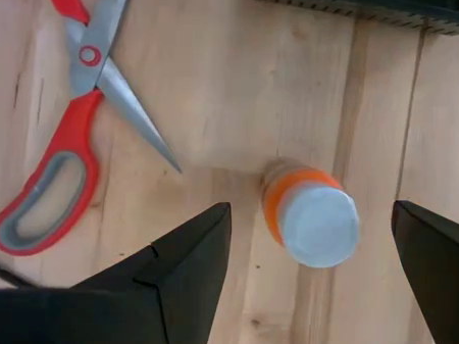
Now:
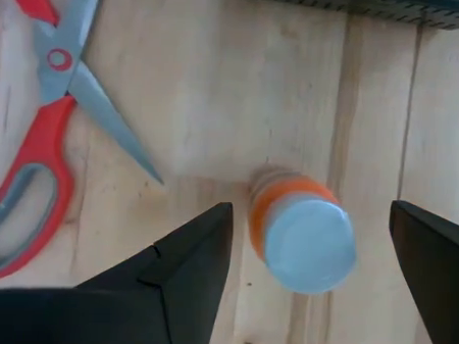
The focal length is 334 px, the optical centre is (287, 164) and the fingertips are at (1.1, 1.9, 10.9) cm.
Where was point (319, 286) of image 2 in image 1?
[328, 260]
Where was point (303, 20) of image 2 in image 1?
[313, 24]
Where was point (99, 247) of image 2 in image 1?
[121, 230]
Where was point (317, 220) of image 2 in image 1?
[325, 205]
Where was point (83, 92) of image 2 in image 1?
[109, 86]
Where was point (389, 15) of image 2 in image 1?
[393, 21]
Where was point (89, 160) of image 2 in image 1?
[113, 149]
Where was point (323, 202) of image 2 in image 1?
[331, 189]
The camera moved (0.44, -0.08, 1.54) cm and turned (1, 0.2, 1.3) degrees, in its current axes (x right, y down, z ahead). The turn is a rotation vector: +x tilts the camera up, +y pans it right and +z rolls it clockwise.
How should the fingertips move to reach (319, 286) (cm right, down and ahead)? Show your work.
Same point in image 1: (328, 260)
Lens distortion: small
Without the rotation = (328, 260) rotated by (-1, -0.2, -1.3) degrees = (329, 265)
Disparity in y = 265 - 286 = -21 px
Pixels from centre = 265 - 164 = 101 px
Depth = (focal length × move down - pixels from centre × move ahead) / disparity = (334 × (-0.08) - 101 × 1.54) / (-21) = (-26.72 - 155.54) / (-21) = -182.26 / (-21) = 8.7 cm
Right of the camera = (x - centre x) × depth / focal length = (319 - 287) × 8.7 / 334 = 0.8 cm
Down from the camera = (y - centre y) × depth / focal length = (286 - 164) × 8.7 / 334 = 3.2 cm
Offset = (right, down, depth) - fingertips = (0.8, 3.2, 8.7) - (1.1, 1.9, 10.9) = (-0.3, 1.3, -2.2) cm
Is that point where the fingertips would close? maybe
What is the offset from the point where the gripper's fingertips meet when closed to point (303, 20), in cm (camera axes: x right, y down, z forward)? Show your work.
Same point in image 1: (313, 24)
Lens distortion: small
Without the rotation = (313, 24) rotated by (-1, -0.2, -1.3) degrees = (309, 30)
Disparity in y = 30 - 20 = 10 px
Pixels from centre = 30 - 164 = -134 px
Depth = (focal length × move down - pixels from centre × move ahead) / disparity = (334 × (-0.08) - (-134) × 1.54) / 10 = (-26.72 - (-206.36)) / 10 = 179.64 / 10 = 18.0 cm
Right of the camera = (x - centre x) × depth / focal length = (303 - 287) × 18.0 / 334 = 0.9 cm
Down from the camera = (y - centre y) × depth / focal length = (20 - 164) × 18.0 / 334 = -7.8 cm
Offset = (right, down, depth) - fingertips = (0.9, -7.8, 18.0) - (1.1, 1.9, 10.9) = (-0.2, -9.7, 7.1) cm
Is that point where the fingertips would close? no
